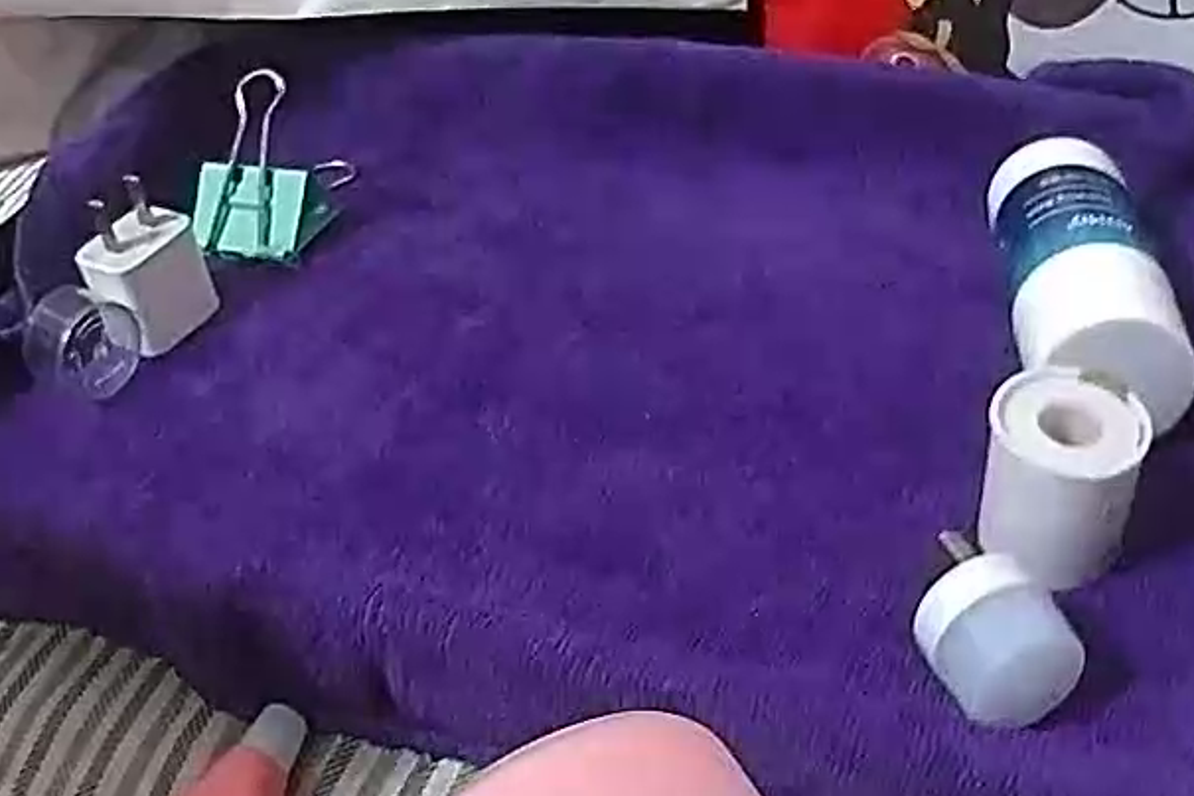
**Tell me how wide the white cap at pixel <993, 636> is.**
2.2 cm.

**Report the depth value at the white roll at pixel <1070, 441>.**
21.2 cm.

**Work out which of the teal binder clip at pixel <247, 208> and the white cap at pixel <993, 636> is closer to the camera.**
The white cap.

